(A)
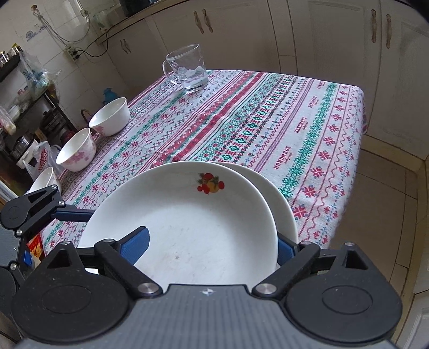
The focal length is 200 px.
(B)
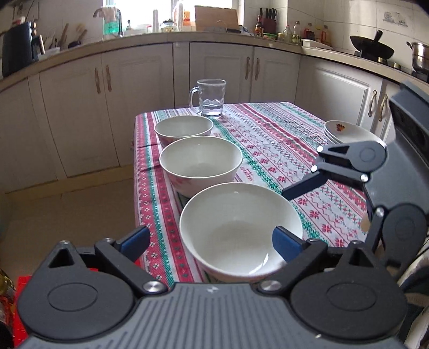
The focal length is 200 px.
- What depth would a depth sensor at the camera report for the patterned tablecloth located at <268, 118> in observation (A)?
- 287 mm.
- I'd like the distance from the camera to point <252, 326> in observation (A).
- The depth is 41 mm.
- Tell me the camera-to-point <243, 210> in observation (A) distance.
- 144 mm.
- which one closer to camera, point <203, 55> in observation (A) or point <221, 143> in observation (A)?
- Point <221, 143> in observation (A), it seems.
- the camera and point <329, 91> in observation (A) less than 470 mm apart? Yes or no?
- Yes.
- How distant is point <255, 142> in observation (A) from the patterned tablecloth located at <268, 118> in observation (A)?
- It comes to 56 mm.
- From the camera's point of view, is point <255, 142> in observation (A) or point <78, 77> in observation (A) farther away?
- Farther: point <78, 77> in observation (A)
